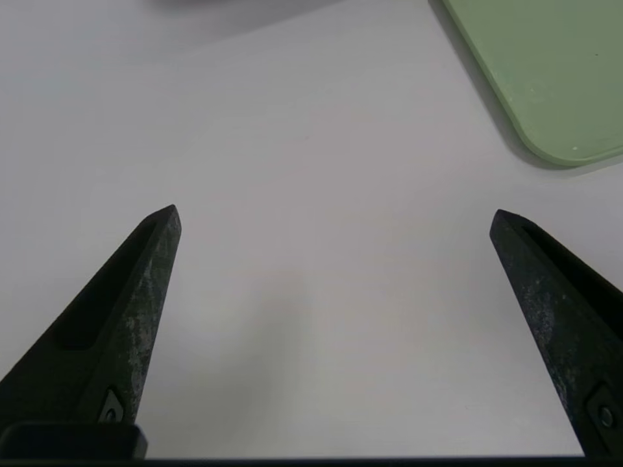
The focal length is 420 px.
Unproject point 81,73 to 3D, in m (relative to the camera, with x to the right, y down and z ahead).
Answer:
(-0.216, -0.150, 0.386)

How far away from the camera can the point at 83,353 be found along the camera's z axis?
72mm

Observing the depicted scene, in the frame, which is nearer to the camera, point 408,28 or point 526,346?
point 526,346

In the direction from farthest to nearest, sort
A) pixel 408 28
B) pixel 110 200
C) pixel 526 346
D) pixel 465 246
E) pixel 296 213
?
pixel 408 28 > pixel 110 200 > pixel 296 213 > pixel 465 246 > pixel 526 346

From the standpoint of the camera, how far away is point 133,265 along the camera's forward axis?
0.094 meters

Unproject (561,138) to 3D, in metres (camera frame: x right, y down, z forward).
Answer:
(0.179, -0.068, 0.300)

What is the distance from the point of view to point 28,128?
14.56 inches

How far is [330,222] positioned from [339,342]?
8.4cm

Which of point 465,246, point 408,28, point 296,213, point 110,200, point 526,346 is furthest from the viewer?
point 408,28

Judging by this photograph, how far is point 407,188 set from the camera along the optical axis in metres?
0.304

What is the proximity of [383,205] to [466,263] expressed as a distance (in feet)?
0.225

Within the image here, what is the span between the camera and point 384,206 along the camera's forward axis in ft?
0.987

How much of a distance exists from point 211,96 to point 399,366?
262 mm

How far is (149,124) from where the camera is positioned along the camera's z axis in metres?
0.354

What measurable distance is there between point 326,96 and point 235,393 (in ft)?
0.771

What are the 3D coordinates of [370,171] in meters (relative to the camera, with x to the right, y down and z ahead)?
(0.044, -0.046, 0.312)

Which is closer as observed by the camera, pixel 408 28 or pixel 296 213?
pixel 296 213

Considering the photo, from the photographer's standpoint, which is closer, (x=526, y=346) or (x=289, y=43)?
(x=526, y=346)

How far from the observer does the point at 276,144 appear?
13.03 inches

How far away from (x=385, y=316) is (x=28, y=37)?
442 millimetres

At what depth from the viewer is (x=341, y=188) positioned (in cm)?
31.0

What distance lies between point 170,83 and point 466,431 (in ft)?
1.154

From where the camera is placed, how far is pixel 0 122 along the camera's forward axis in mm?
377
